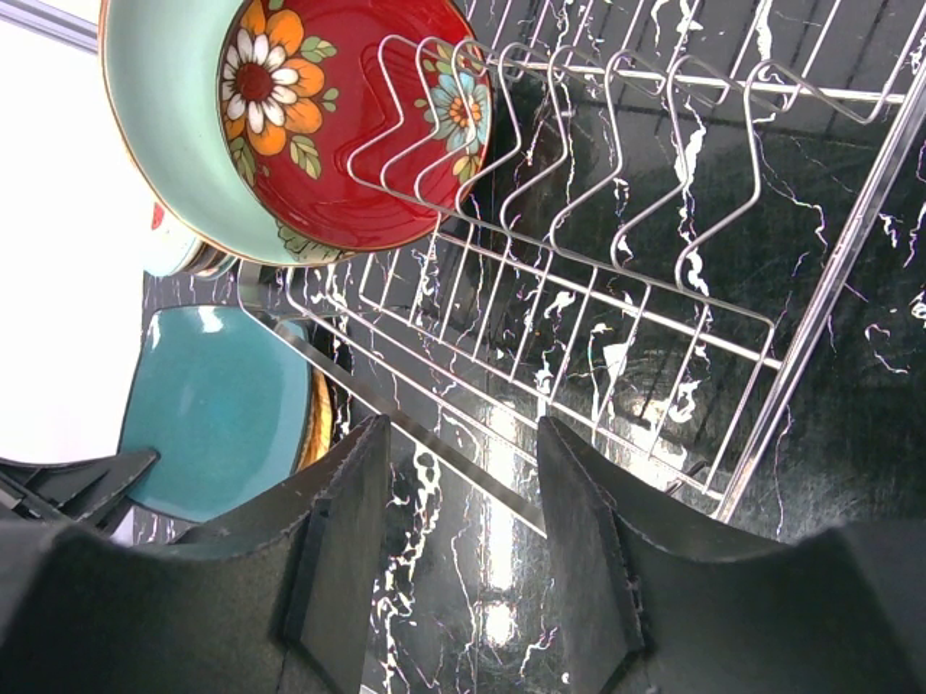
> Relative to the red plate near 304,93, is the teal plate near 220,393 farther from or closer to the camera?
farther
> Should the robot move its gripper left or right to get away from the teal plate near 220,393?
right
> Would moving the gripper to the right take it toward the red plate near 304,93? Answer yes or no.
no
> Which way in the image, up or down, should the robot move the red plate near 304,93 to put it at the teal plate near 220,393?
down
